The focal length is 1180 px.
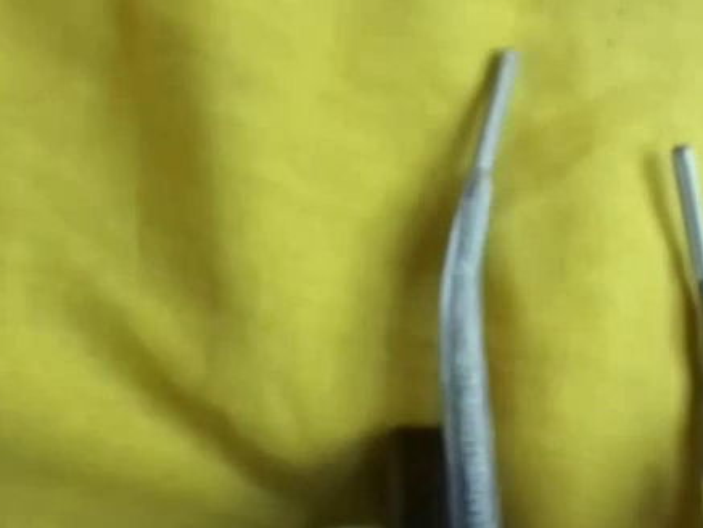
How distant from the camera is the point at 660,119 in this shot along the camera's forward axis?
167 mm

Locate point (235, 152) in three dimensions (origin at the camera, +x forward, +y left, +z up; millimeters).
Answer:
(155, 15, 14)

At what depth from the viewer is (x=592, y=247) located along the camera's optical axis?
164 mm

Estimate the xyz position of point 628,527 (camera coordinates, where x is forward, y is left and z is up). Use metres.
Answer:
(0.167, -0.040, -0.038)

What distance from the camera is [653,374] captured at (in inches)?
6.51

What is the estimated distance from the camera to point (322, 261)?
0.159 metres

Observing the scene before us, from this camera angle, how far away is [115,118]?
156mm

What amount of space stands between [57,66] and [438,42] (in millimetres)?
50

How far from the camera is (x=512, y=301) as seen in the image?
164mm

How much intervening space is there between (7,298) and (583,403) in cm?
7.9

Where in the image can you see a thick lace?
(465, 343)

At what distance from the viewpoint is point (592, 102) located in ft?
0.542

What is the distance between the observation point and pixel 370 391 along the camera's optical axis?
6.40 inches

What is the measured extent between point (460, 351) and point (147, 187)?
47mm
